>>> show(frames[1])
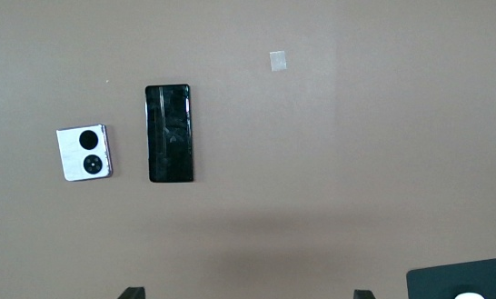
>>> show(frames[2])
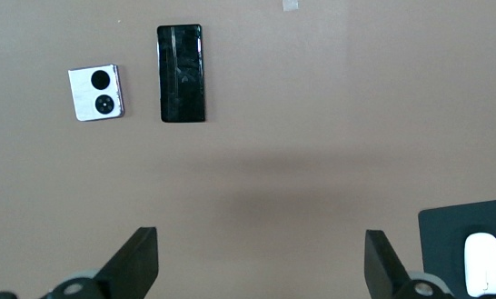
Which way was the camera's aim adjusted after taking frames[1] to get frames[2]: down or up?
down
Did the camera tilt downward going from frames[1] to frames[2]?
yes
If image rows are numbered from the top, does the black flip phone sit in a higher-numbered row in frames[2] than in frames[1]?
no
